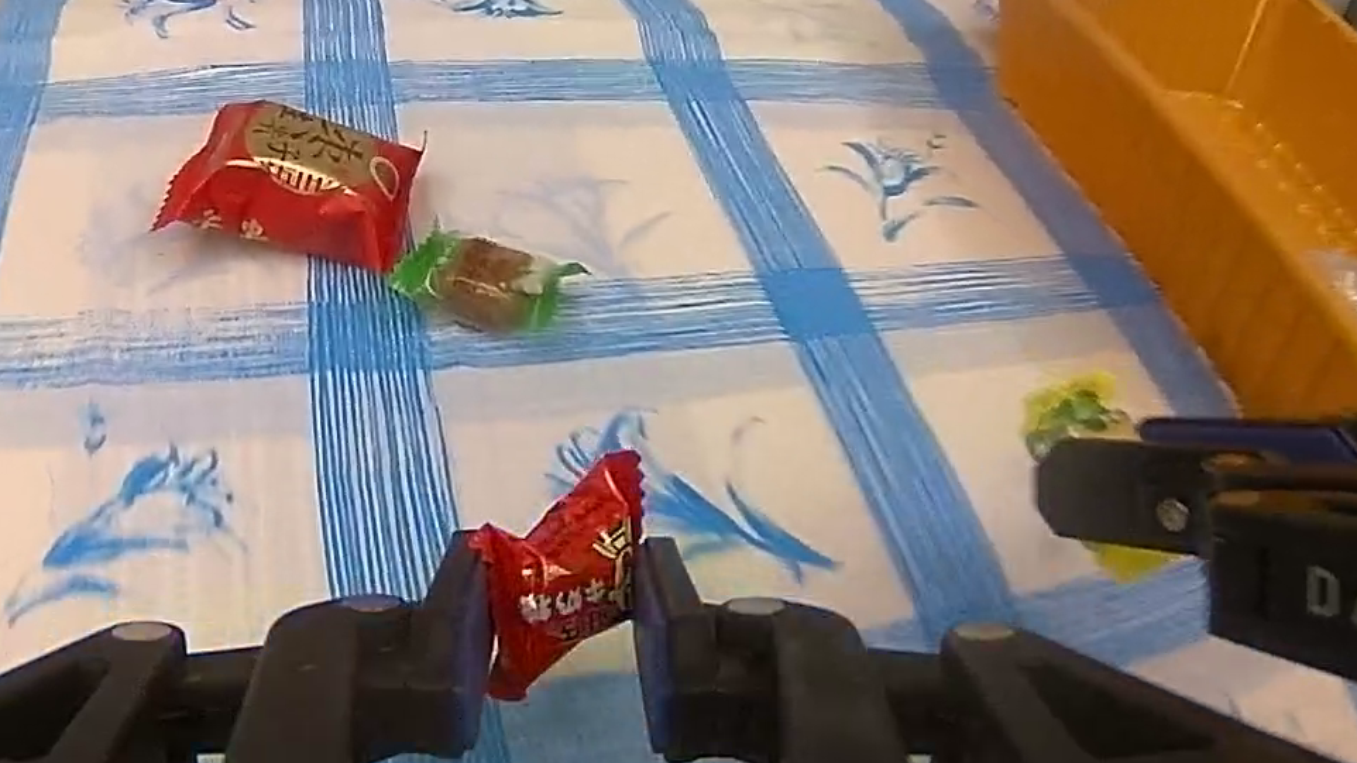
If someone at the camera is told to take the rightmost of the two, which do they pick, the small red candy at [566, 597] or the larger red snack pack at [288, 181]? the small red candy
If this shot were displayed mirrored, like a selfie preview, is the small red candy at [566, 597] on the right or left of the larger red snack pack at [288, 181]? left
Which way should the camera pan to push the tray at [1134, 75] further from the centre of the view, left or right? left
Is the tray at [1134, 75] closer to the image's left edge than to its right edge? no
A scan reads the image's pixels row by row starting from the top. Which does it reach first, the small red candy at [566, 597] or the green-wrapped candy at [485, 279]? the green-wrapped candy
